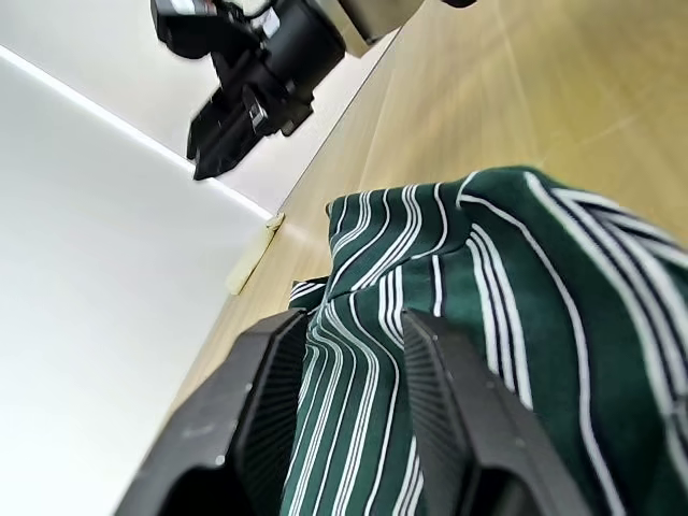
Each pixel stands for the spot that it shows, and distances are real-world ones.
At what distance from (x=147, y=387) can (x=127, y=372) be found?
5.0 centimetres

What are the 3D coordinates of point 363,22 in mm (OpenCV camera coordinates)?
(10, -164, 208)

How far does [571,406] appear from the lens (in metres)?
0.085

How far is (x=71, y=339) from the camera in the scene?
2.047 ft

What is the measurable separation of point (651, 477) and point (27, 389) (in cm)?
79.4

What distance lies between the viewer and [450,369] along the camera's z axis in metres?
0.062

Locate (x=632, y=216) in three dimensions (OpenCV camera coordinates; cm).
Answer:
(8.4, -1.8, 9.6)

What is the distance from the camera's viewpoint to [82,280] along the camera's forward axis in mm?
681

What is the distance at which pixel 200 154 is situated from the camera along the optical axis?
24.8 centimetres

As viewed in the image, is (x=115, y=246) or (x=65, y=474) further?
(x=115, y=246)

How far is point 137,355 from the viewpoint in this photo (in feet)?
2.238

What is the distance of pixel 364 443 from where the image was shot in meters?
0.153

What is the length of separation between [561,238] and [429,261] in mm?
58

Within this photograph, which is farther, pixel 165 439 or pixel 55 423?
pixel 55 423

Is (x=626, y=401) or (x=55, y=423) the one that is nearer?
(x=626, y=401)

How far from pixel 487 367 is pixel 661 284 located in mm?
58

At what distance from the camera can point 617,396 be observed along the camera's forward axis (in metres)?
0.081
